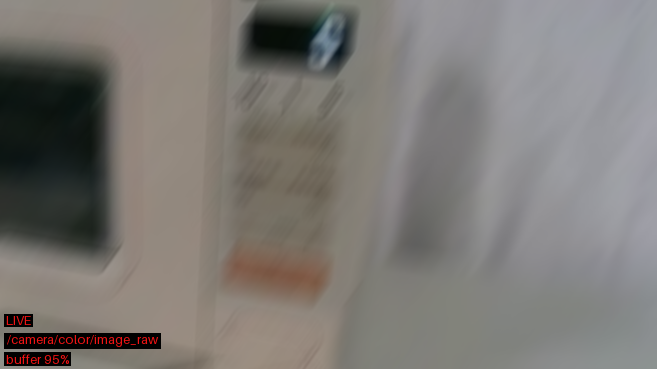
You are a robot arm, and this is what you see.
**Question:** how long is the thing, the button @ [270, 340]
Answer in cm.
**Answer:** Probably 5.8 cm.

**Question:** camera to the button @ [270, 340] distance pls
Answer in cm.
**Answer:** About 35.7 cm from the camera.

